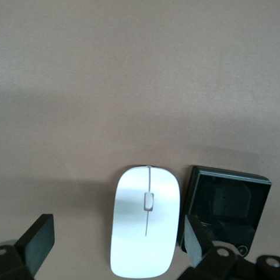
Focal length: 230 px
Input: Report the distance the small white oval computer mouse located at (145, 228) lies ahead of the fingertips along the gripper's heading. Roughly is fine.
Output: 2 cm.
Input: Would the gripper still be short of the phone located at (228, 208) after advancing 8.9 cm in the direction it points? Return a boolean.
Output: False
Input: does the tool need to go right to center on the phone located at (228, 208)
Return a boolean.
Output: True
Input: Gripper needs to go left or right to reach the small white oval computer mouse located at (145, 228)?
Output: Right.
